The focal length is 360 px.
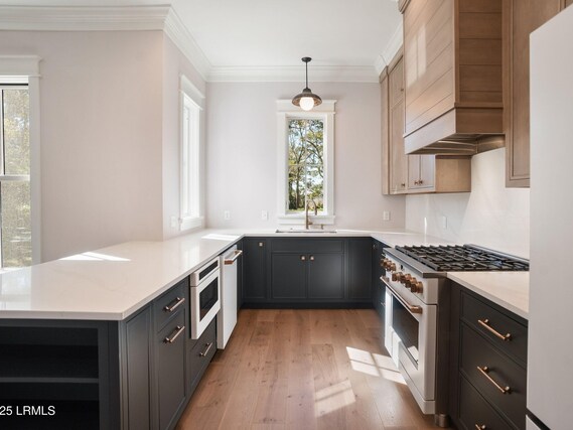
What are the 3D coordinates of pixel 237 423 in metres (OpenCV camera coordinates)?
(-0.27, 1.15, 2.01)

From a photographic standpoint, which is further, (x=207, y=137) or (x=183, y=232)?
(x=207, y=137)

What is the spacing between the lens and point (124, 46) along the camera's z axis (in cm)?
308

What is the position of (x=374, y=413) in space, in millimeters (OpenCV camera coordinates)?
(510, 1151, 2078)

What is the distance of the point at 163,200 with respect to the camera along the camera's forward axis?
3148 mm

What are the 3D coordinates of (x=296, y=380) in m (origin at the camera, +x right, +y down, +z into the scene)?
(0.07, 1.13, 2.47)

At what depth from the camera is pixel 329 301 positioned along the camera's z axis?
392 centimetres

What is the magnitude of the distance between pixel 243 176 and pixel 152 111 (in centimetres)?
153

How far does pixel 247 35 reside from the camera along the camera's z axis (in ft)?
11.4

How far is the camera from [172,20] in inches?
122

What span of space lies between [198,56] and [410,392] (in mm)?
3683

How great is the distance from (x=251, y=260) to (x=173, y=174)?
1.21 meters

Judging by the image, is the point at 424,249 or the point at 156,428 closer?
the point at 156,428

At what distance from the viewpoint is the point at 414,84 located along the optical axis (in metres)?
2.48

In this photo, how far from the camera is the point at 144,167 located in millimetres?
3119

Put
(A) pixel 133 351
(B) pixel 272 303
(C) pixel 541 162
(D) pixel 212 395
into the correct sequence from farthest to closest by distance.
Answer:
(B) pixel 272 303
(D) pixel 212 395
(A) pixel 133 351
(C) pixel 541 162

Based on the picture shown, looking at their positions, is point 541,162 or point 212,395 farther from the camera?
point 212,395

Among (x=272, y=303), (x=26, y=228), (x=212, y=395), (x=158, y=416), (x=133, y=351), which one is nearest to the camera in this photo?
(x=133, y=351)

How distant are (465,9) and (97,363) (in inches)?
93.6

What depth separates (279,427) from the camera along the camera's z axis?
196cm

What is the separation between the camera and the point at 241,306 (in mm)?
3958

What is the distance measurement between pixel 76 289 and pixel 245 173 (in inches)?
119

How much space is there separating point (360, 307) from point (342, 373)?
1.46 m
